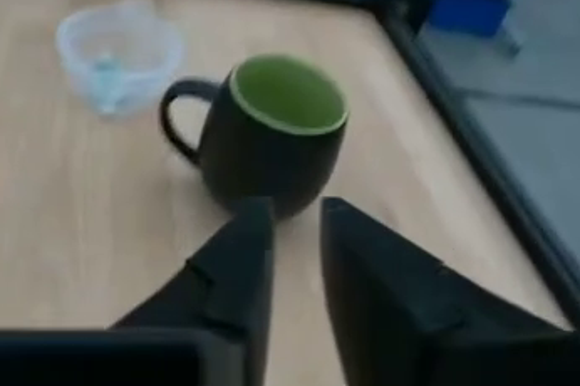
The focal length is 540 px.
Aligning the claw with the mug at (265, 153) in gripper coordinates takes 0.5 centimeters right and 8.4 centimeters down.
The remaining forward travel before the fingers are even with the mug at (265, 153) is 22.6 centimeters.
